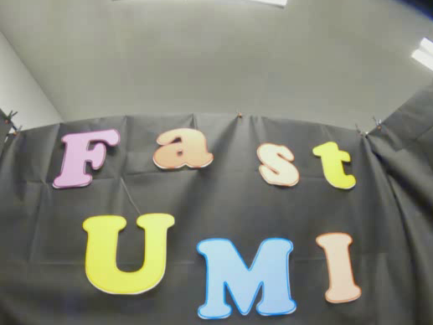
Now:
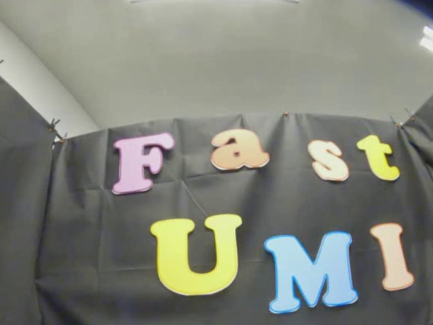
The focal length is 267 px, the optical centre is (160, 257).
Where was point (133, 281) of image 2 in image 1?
[61, 276]
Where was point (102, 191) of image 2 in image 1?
[43, 184]
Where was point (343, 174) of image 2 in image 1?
[292, 179]
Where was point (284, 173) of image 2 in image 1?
[228, 175]
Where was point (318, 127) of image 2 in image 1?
[273, 131]
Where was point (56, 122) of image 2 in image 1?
[13, 114]
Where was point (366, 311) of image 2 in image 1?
[304, 322]
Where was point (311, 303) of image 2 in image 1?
[244, 311]
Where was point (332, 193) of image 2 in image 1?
[277, 198]
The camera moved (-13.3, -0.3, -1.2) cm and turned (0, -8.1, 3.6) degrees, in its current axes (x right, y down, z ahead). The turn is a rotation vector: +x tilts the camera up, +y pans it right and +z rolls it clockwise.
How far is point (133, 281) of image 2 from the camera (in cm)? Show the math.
Match in image 1: (61, 276)
Lens distortion: too large to triangulate
Estimated depth: about 103.1 cm
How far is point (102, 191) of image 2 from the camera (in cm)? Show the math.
Match in image 1: (43, 184)
Lens distortion: too large to triangulate
Estimated depth: about 119.1 cm
